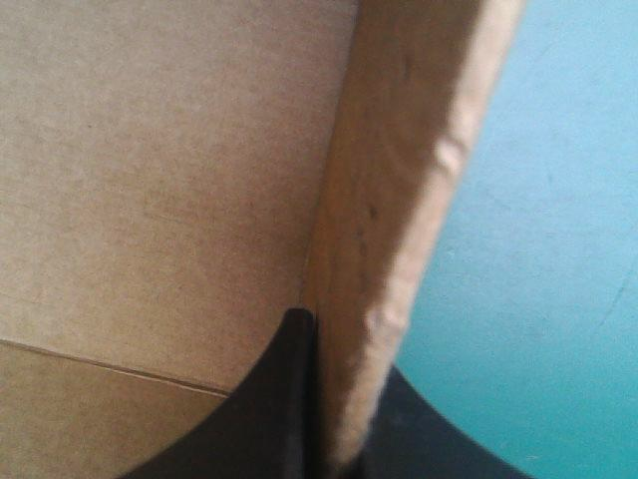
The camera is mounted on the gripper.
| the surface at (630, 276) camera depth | 18.6 cm |
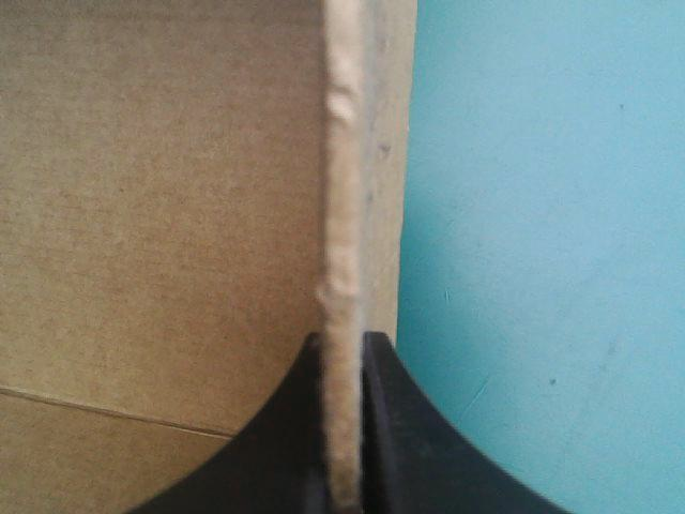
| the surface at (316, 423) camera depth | 8.1 cm |
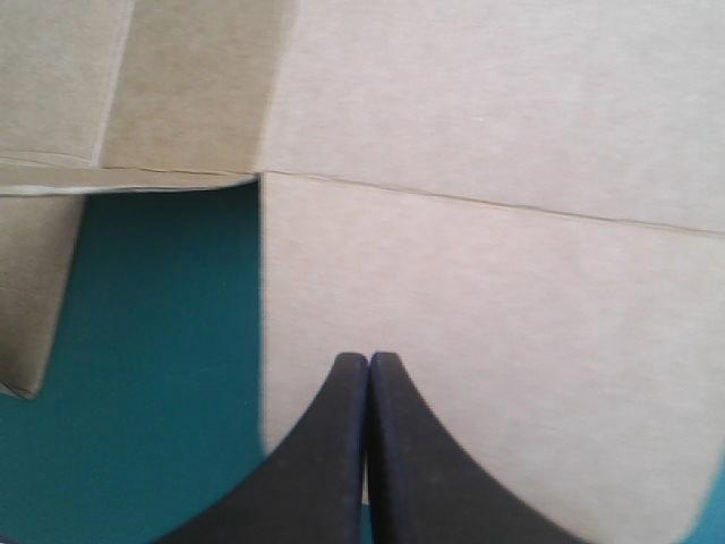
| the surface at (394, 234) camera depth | 21.5 cm |
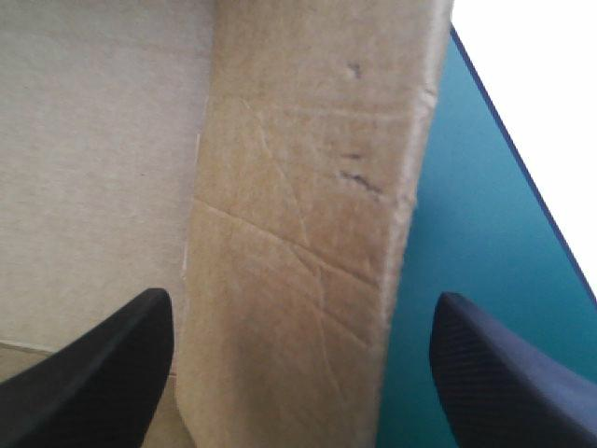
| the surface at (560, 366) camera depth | 8.6 cm |
